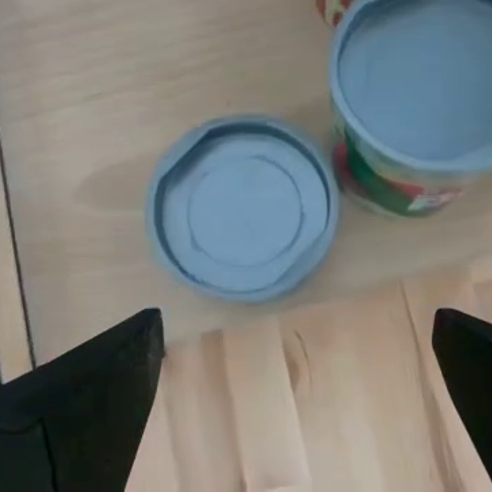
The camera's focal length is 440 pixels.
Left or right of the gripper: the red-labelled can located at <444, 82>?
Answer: Right
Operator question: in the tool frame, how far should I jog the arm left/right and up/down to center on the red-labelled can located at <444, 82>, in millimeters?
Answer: 42 mm to the right, then 56 mm up
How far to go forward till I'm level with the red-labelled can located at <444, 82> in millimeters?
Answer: 41 mm
